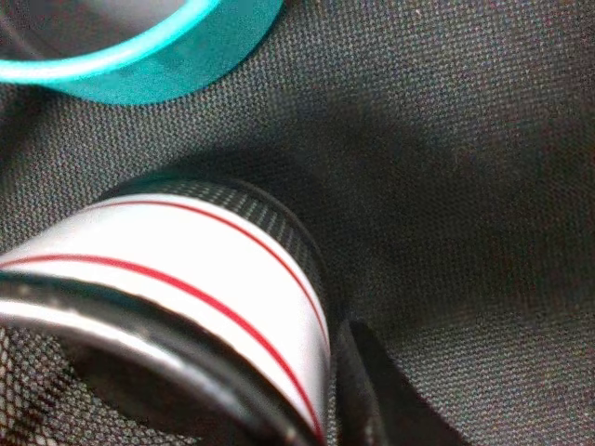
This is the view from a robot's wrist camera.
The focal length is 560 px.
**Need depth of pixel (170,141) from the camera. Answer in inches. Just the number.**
6.9

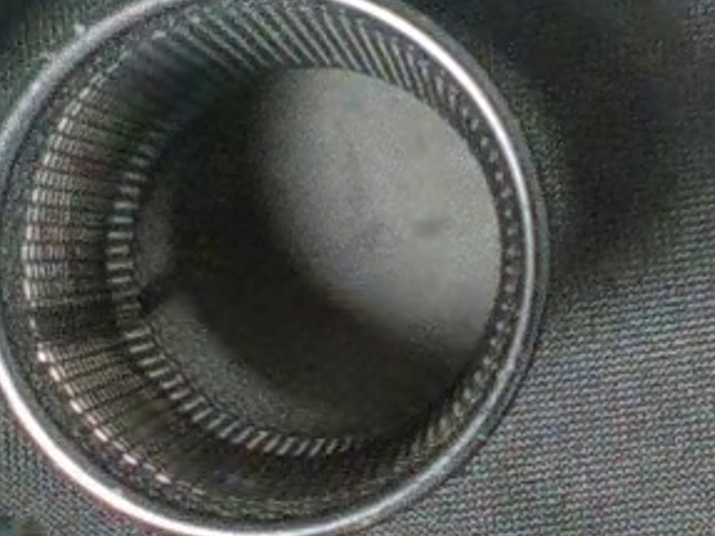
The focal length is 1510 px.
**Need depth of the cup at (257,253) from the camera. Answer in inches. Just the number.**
12.5

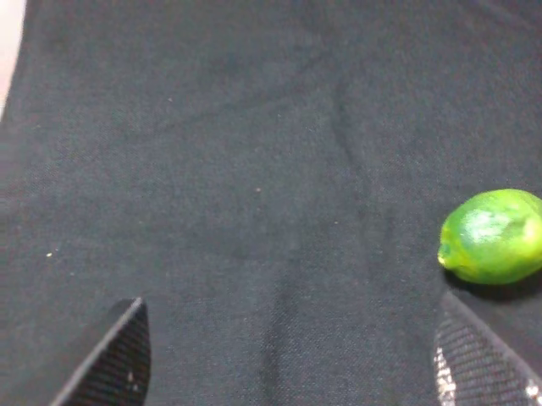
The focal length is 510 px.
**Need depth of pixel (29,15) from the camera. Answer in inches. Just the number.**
21.6

